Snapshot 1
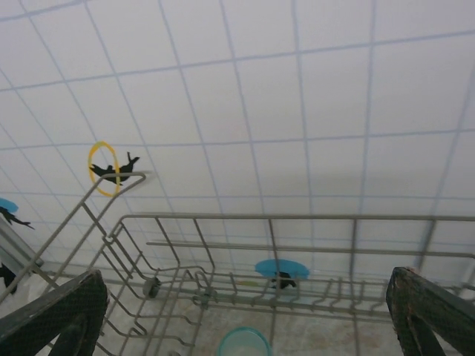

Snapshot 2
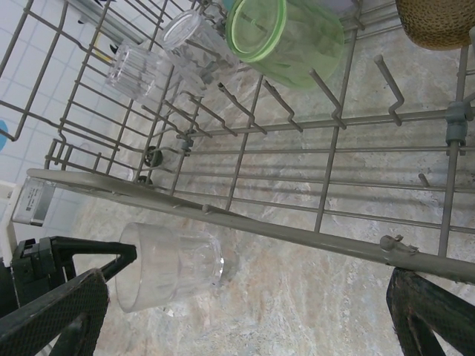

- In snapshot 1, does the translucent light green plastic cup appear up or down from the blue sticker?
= down
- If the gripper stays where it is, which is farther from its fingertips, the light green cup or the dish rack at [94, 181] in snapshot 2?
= light green cup
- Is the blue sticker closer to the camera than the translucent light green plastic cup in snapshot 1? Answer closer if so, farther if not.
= farther
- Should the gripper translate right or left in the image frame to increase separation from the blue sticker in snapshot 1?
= left
